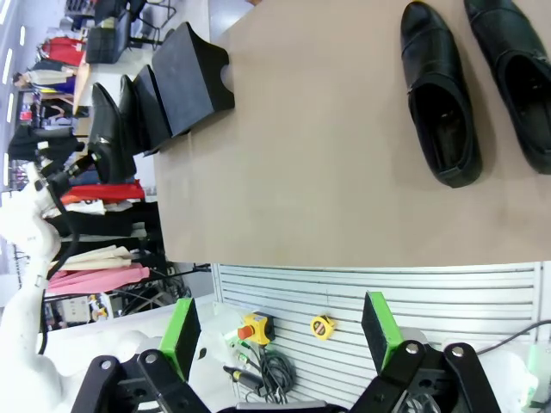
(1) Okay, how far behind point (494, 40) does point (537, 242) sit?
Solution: ~1.8 inches
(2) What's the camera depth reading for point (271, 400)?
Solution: ~34.9 inches
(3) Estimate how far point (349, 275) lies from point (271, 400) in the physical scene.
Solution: ~21.1 inches
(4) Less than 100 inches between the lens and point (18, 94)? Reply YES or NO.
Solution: NO
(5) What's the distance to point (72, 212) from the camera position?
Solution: ~59.7 inches
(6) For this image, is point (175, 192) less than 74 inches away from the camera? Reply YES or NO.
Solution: YES
